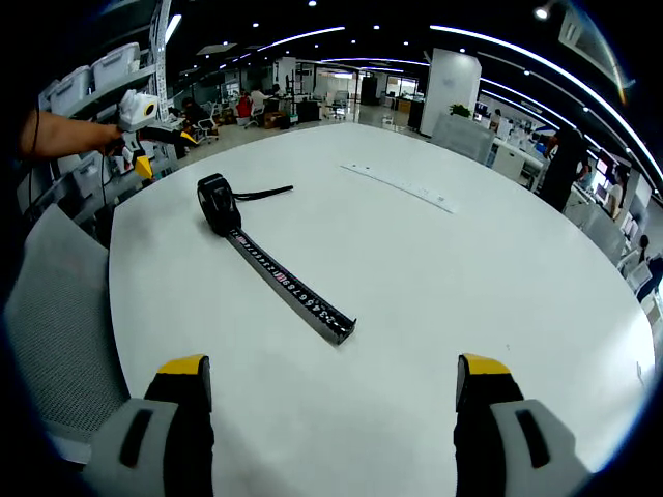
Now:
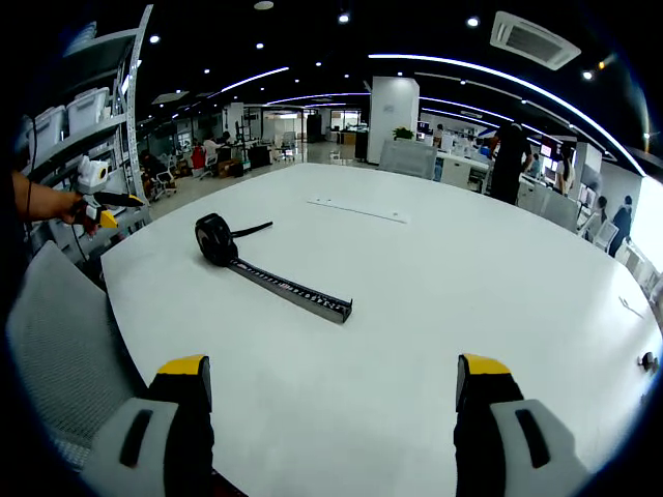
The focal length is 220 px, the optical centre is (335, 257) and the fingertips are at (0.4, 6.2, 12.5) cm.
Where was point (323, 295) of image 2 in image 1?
[323, 302]
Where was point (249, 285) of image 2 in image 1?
[243, 264]
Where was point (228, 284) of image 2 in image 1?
[223, 259]
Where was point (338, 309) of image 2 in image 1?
[338, 325]
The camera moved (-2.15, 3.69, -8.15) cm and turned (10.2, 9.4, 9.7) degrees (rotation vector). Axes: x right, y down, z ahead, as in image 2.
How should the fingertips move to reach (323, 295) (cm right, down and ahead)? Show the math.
Same point in image 1: (323, 302)
Lens distortion: small
With the camera's turn undone = (323, 302) rotated by (-10.2, -9.4, -9.7) degrees = (296, 351)
Shift in y = 351 - 295 = 56 px
Pixels from centre = 351 - 257 = 94 px
Depth = (focal length · move down - pixels from centre · move ahead) / shift = (220 · 3.69 - 94 · (-8.15)) / 56 = (811.8 - (-766.1)) / 56 = 1577.9 / 56 = 28.2 cm
Right of the camera = (x - centre x) · depth / focal length = (323 - 335) · 28.2 / 220 = -1.5 cm
Down from the camera = (y - centre y) · depth / focal length = (295 - 257) · 28.2 / 220 = 4.9 cm
Offset = (right, down, depth) - fingertips = (-1.5, 4.9, 28.2) - (0.4, 6.2, 12.5) = (-1.9, -1.3, 15.7) cm
Between the fingers? no
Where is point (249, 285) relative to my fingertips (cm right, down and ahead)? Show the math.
Same point in image 1: (243, 264)
Lens distortion: small
With the camera's turn undone = (243, 264) rotated by (-10.2, -9.4, -9.7) degrees = (200, 327)
Shift in x = 200 - 249 = -49 px
Pixels from centre = 200 - 335 = -135 px
Depth = (focal length · move right - pixels from centre · move ahead) / shift = (220 · (-2.15) - (-135) · (-8.15)) / (-49) = (-473 - 1100.25) / (-49) = -1573.25 / (-49) = 32.1 cm
Right of the camera ≈ -13.3 cm
Down from the camera ≈ 4.3 cm
Offset = (right, down, depth) - fingertips = (-13.3, 4.3, 32.1) - (0.4, 6.2, 12.5) = (-13.7, -1.9, 19.6) cm
Between the fingers? no
